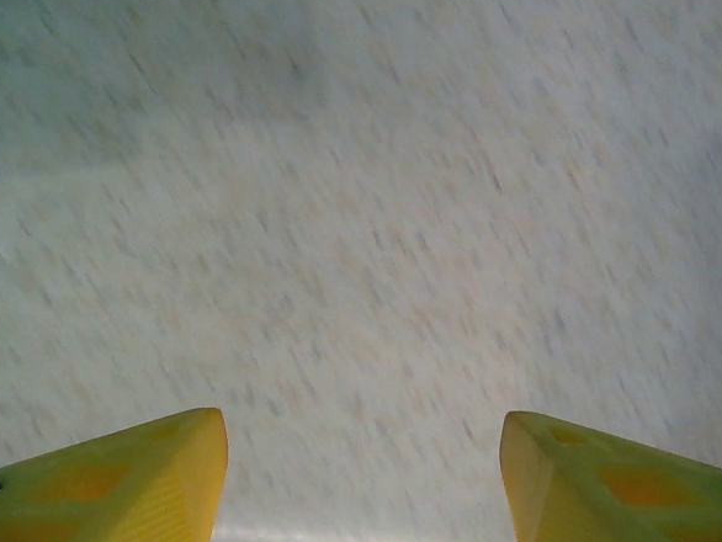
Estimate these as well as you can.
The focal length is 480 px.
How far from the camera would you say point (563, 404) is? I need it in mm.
I'd say 202 mm.
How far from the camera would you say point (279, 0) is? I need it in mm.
I'd say 156 mm.
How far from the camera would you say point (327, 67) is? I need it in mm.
I'd say 162 mm.
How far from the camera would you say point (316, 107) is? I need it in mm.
I'd say 163 mm.
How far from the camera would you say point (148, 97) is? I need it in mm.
I'd say 151 mm.
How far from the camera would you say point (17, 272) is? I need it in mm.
I'd say 149 mm.
